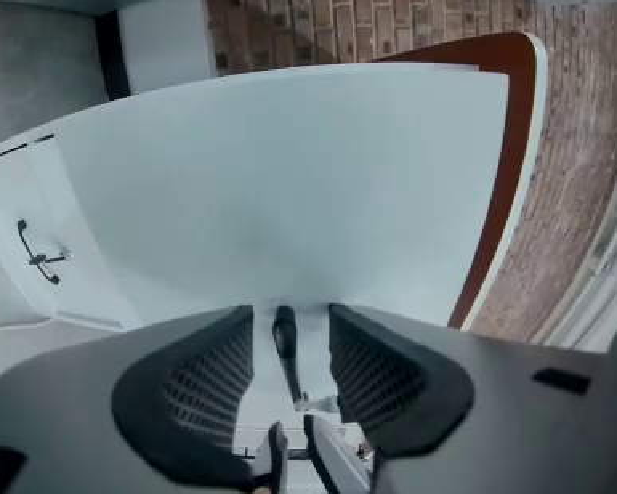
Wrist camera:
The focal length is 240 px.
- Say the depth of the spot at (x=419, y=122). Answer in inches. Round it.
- 3 inches
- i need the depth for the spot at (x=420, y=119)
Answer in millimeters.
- 73 millimeters
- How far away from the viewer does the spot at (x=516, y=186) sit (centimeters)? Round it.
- 14 centimeters
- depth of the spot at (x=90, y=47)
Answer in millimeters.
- 383 millimeters
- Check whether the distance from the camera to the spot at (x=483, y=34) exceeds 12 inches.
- yes
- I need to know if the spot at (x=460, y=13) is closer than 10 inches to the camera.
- no
